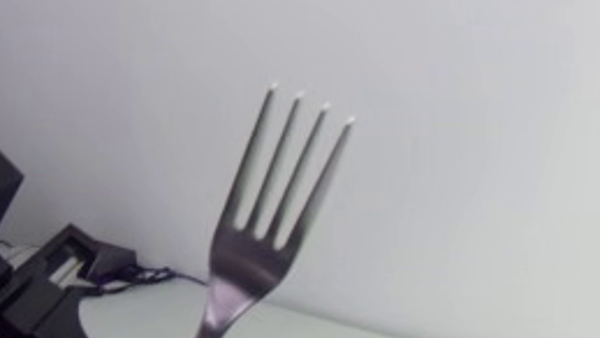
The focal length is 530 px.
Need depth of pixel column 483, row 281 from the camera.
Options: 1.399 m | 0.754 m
0.754 m

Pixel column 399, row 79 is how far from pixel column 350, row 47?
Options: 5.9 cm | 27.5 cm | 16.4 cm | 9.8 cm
9.8 cm

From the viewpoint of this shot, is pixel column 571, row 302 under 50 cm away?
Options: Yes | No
No

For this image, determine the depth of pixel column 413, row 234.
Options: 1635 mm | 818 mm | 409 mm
818 mm

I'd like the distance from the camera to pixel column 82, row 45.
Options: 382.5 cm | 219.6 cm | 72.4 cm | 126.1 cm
126.1 cm

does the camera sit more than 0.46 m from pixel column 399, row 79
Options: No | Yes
Yes

